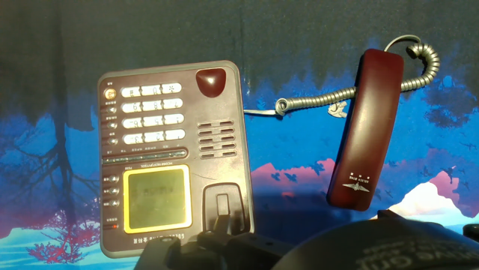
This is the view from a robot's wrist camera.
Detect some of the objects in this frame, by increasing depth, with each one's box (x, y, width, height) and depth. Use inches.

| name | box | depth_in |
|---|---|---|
| maroon desk telephone | [97, 35, 342, 223] | 15.0 |
| dark red telephone handset | [244, 34, 196, 177] | 15.6 |

